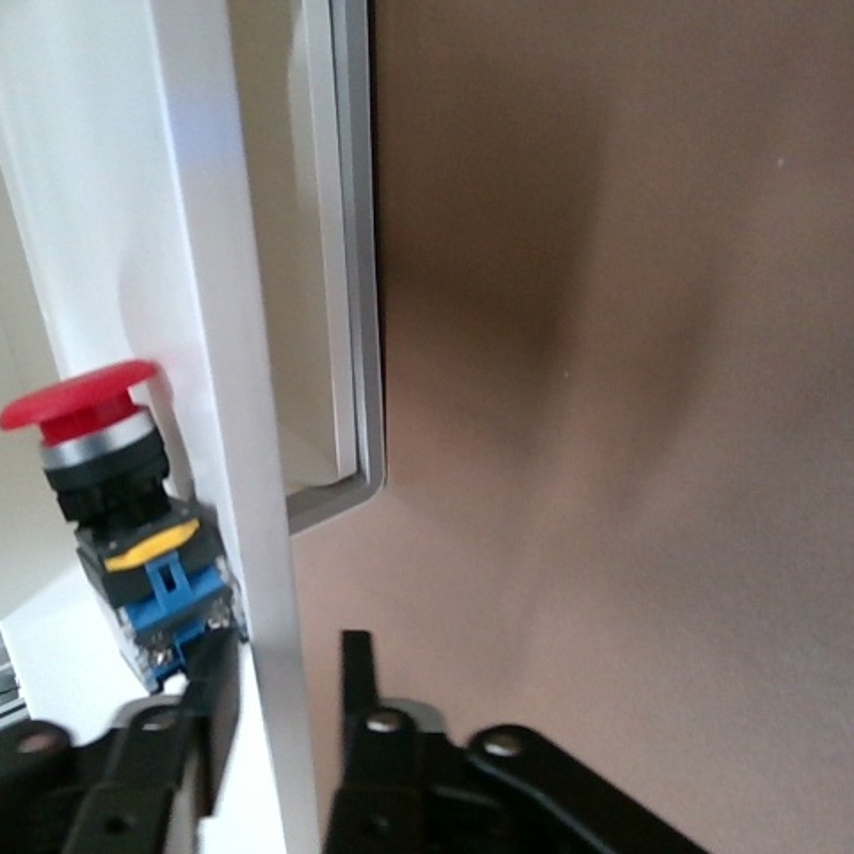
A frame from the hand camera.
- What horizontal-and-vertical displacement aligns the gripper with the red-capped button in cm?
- left by 4.0 cm; up by 7.1 cm
